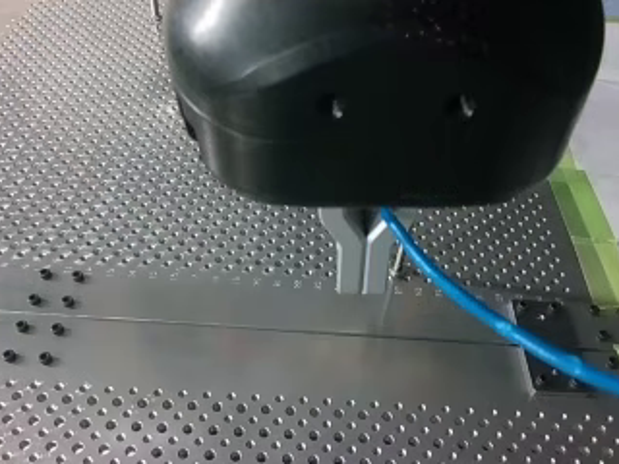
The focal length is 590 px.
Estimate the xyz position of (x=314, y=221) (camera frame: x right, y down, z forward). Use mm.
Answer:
(5, -11, 636)

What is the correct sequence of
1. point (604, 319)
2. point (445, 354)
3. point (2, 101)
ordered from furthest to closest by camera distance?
1. point (2, 101)
2. point (604, 319)
3. point (445, 354)

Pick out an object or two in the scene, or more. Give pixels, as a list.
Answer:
- blue cable (480, 308)

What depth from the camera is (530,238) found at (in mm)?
636

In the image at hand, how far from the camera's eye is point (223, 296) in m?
0.56

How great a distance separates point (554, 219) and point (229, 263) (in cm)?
36.6

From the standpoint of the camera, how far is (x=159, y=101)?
30.36 inches

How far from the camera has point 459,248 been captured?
0.62 metres

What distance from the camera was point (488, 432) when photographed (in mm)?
476

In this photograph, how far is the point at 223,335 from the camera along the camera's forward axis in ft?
1.73

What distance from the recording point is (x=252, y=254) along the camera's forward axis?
597 millimetres

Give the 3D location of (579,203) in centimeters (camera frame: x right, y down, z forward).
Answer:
(31.3, -3.2, 68.1)

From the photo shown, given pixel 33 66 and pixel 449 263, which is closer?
pixel 449 263

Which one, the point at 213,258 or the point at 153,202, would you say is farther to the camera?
the point at 153,202

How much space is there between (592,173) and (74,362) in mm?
619

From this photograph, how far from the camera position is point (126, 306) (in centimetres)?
54.2

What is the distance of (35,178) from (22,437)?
30.8 centimetres

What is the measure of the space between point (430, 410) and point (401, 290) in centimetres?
12.8
